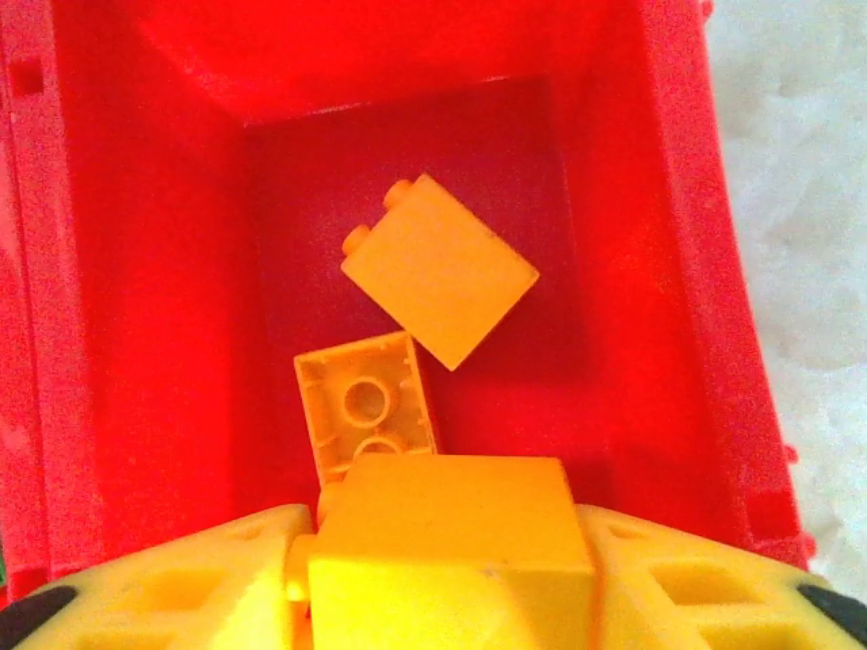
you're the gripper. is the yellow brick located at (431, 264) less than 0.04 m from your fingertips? no
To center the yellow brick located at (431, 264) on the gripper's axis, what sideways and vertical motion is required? 0.001 m to the left; 0.030 m up
